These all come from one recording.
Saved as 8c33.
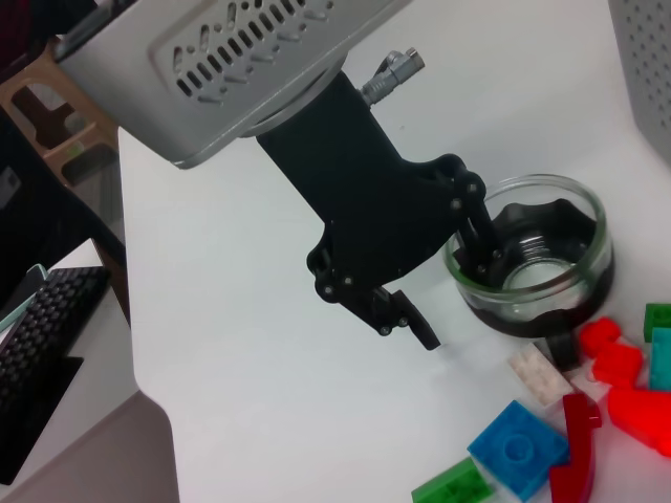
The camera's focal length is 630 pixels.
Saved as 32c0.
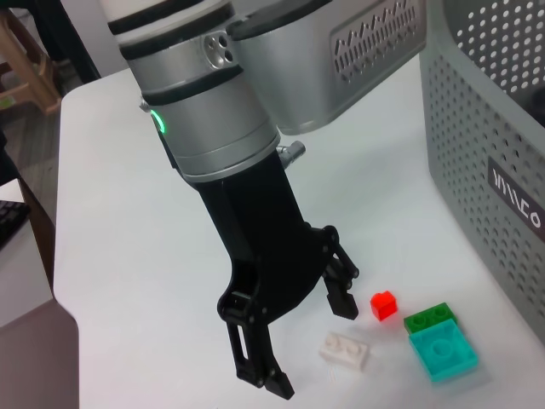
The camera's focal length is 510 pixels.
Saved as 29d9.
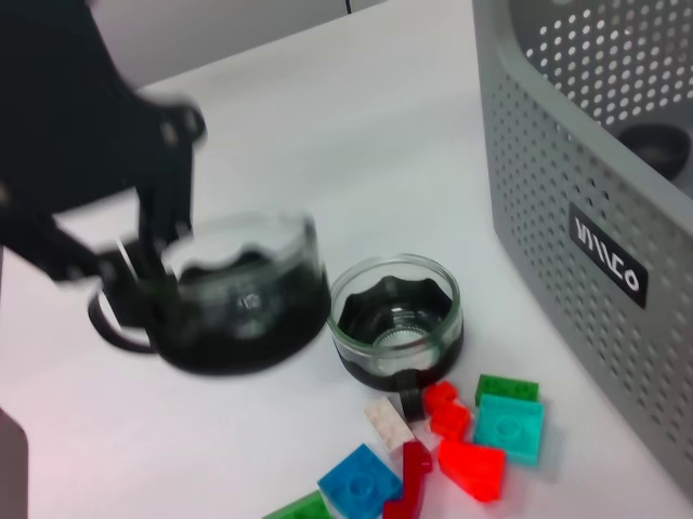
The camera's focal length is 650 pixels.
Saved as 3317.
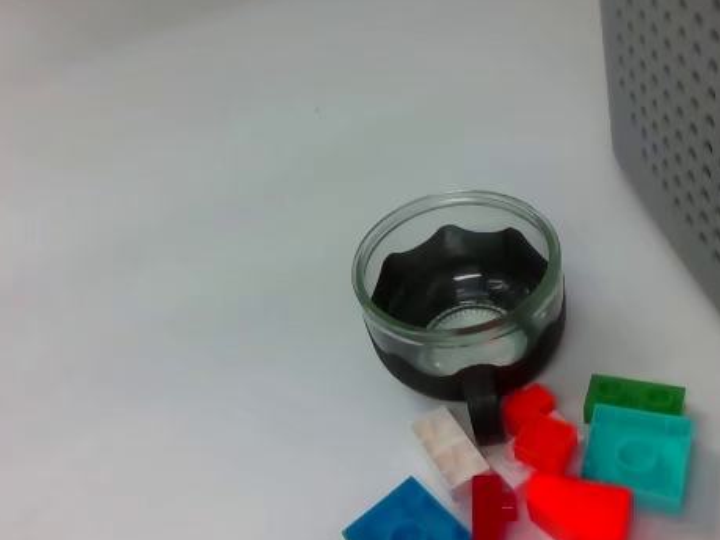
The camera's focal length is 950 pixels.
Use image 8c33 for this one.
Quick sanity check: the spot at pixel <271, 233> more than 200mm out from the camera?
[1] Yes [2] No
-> [1] Yes
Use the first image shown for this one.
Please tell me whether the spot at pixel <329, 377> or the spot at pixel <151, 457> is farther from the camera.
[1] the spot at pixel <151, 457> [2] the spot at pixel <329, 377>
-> [1] the spot at pixel <151, 457>
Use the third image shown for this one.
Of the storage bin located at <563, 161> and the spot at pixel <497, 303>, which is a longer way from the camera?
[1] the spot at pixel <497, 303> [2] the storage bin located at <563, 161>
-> [1] the spot at pixel <497, 303>
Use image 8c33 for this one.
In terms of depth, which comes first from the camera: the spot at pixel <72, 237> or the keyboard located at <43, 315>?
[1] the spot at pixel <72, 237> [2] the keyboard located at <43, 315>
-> [2] the keyboard located at <43, 315>
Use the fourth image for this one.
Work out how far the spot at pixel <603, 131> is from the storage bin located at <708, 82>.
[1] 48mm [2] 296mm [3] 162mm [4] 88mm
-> [3] 162mm
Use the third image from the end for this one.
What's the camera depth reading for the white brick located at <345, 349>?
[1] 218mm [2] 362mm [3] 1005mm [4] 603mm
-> [2] 362mm
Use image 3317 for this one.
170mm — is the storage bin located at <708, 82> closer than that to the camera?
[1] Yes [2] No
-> [2] No
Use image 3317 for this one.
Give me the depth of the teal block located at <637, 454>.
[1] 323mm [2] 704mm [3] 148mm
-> [1] 323mm
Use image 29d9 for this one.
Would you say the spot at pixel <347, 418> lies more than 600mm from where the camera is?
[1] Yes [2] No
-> [2] No
